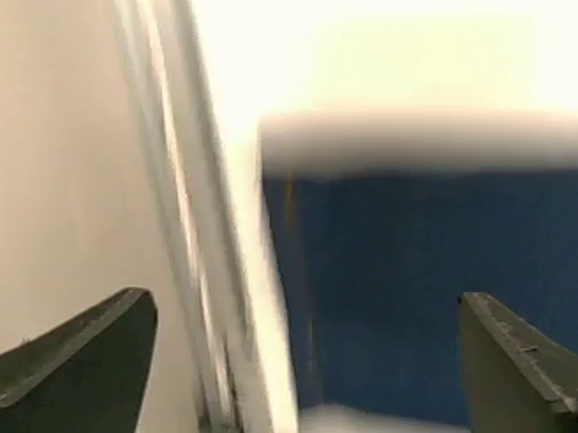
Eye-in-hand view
Input: Is pixel [540, 347] farther from the camera than pixel [7, 282]? (yes/no)
Output: No
Input: Is pixel [439, 400] farther from the camera than pixel [555, 250]? (yes/no)
Output: Yes
Input: What distance is pixel [23, 337] from the camera at, in centimeters? Digits only.
Output: 30.0
Input: What is the depth value of pixel [244, 111], in centimeters? Digits only.
Output: 29.8
Input: So how far away from us is pixel [34, 73] in this picture, in centimeters? Digits only.
Output: 30.0
Input: How far apart, point to point, are pixel [439, 400] and pixel [7, 282], in centimeters? Digits only.
Output: 20.7
Input: how far apart pixel [23, 337] and pixel [34, 73]
Use centimeters. Digits only.
Output: 11.3
